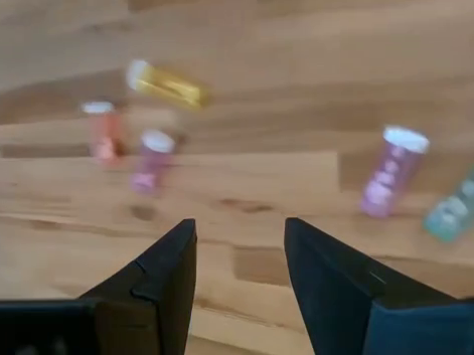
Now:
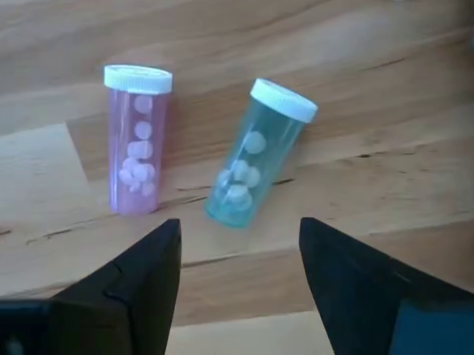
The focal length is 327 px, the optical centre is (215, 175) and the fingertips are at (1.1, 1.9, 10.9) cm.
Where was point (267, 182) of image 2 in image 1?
[473, 217]
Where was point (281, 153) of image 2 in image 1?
out of view
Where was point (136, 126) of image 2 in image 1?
[388, 164]
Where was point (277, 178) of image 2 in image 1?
out of view
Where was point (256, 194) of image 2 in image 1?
[461, 223]
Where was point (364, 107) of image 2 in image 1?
out of view
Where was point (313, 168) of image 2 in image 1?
out of view
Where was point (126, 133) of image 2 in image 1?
[380, 166]
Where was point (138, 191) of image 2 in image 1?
[376, 202]
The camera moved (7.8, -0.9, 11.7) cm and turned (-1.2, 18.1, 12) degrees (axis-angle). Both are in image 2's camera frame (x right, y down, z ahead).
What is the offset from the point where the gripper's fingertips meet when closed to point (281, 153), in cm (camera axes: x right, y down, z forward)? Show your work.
Match in image 1: out of view, so can't triangulate
Depth by eye ≈ 14.2 cm
Right of the camera = (x − centre x) × depth ÷ focal length = (281 − 215) × 14.2 ÷ 327 = 2.9 cm
Down from the camera = (y − centre y) × depth ÷ focal length = (153 − 175) × 14.2 ÷ 327 = -1.0 cm
From the fingertips = (right, down, depth) − fingertips = (2.9, -1.0, 14.2) − (1.1, 1.9, 10.9) = (1.8, -2.9, 3.3) cm
Between the fingers? no
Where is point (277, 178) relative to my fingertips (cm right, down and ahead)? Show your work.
Match in image 1: out of view, so can't triangulate
Depth by eye ≈ 16.0 cm
Right of the camera = (x − centre x) × depth ÷ focal length = (277 − 215) × 16.0 ÷ 327 = 3.0 cm
Down from the camera = (y − centre y) × depth ÷ focal length = (178 − 175) × 16.0 ÷ 327 = 0.1 cm
From the fingertips = (right, down, depth) − fingertips = (3.0, 0.1, 16.0) − (1.1, 1.9, 10.9) = (1.9, -1.8, 5.1) cm
Between the fingers? no
